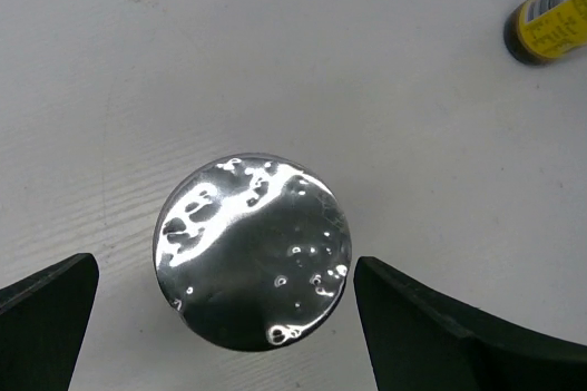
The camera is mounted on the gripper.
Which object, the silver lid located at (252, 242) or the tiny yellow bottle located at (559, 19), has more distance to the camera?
tiny yellow bottle
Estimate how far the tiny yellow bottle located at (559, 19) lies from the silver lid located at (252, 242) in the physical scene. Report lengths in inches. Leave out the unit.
9.9
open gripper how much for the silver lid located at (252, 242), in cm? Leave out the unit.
5.3
